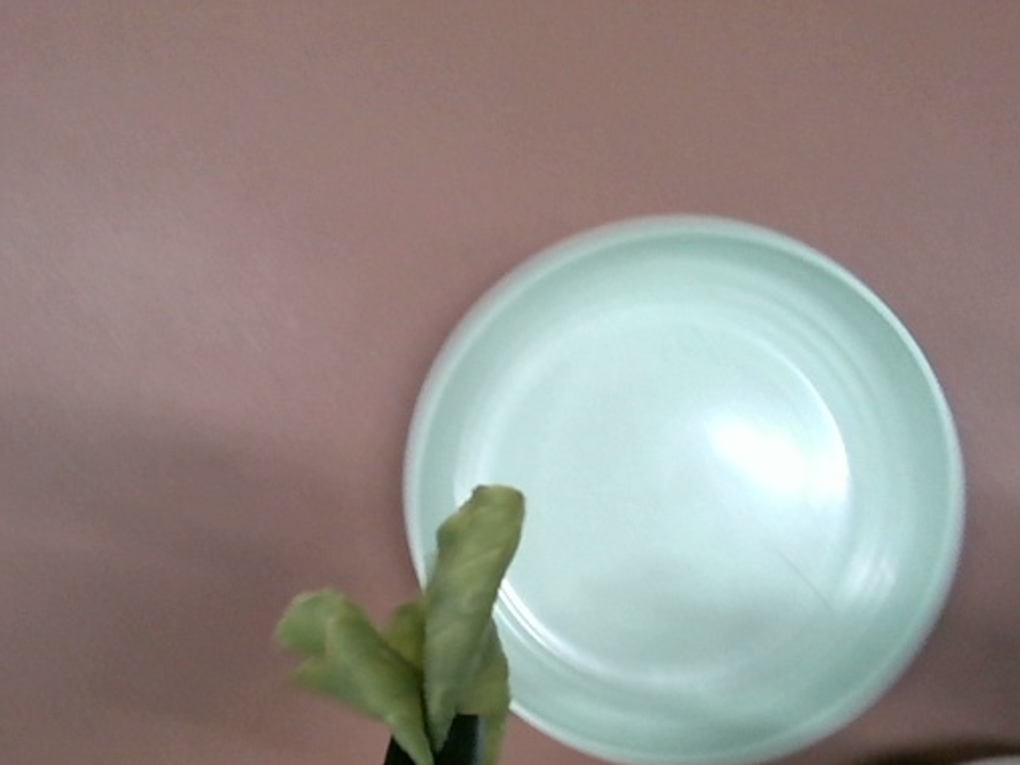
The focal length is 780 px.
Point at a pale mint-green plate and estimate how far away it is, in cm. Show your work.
Position in the image: (719, 425)
Opposite edges: (527, 262), (851, 718)
Size in pixels = sqrt((851 - 527)^2 + (718 - 262)^2) = 559 px
Physical size ≈ 20.2 cm
Depth = focal length * physical size / size in pixels = 780 * 20.2 / 559 = 28.2 cm
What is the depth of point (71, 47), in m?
0.318
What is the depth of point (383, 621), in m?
0.319
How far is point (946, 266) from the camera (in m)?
0.297
